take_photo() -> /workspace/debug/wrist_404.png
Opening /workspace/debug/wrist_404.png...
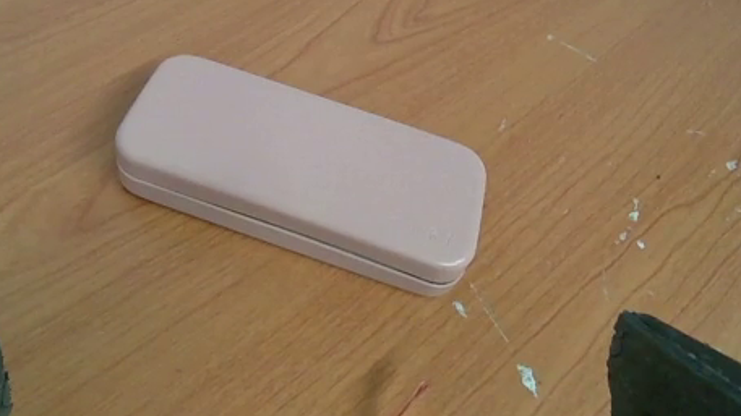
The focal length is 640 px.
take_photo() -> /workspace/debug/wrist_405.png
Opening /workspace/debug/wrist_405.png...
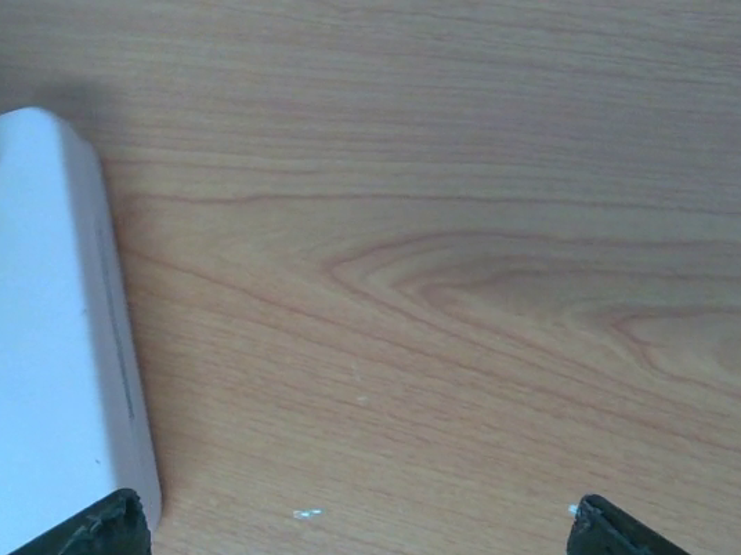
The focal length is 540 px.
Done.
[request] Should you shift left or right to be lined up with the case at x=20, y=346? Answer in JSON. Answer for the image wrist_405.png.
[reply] {"estimate": "left"}
